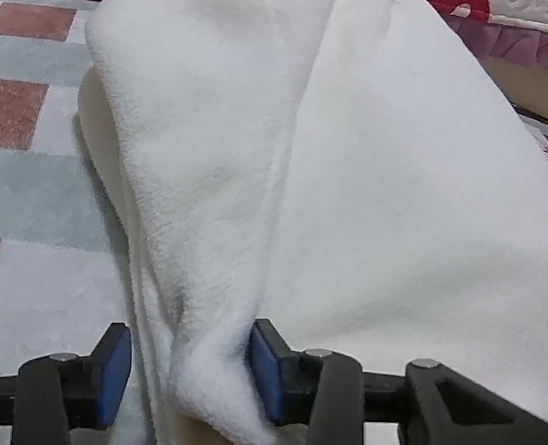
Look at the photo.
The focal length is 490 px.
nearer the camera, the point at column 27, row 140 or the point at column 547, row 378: The point at column 547, row 378.
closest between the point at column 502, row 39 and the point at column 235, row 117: The point at column 235, row 117.
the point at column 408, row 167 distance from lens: 8 inches.
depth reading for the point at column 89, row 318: 8 inches.
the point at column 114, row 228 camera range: 9 inches.
